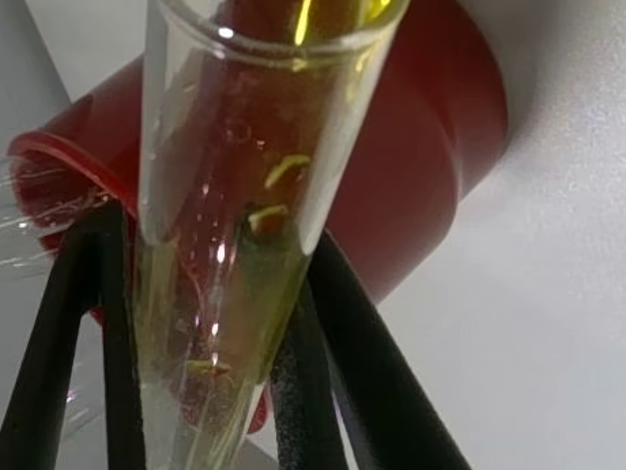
the surface at (561, 198) compared to the surface at (502, 408), nearer	the surface at (561, 198)
which farther the surface at (419, 235) or the surface at (497, 169)	the surface at (497, 169)
the surface at (444, 203) range from camera	0.202 m
